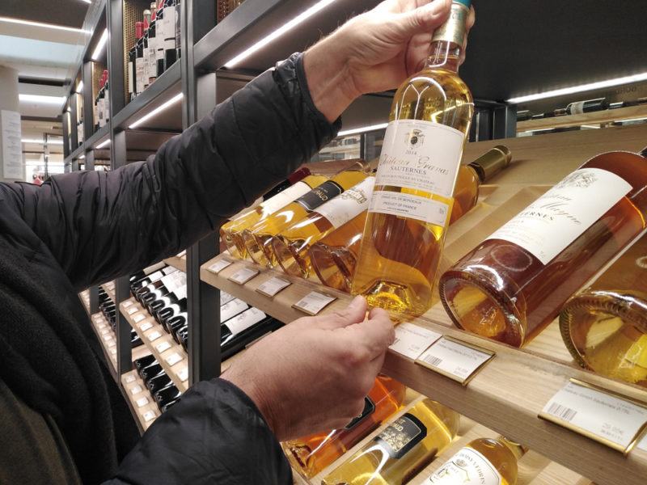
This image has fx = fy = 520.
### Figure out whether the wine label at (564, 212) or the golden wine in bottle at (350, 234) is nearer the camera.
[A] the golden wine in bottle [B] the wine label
B

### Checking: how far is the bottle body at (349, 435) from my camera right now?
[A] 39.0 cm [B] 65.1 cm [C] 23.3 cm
B

